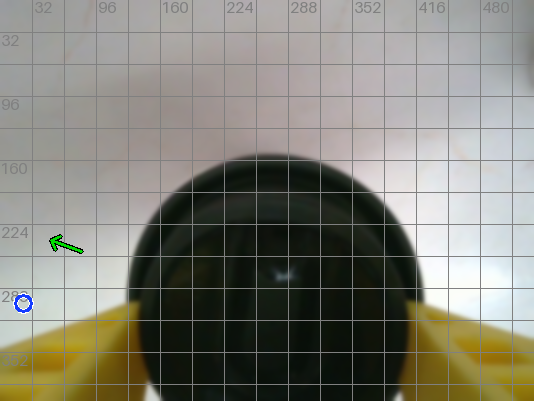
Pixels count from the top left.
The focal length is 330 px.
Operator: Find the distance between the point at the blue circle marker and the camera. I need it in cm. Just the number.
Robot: 23.0
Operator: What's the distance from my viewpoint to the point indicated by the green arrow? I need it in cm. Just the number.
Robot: 22.5
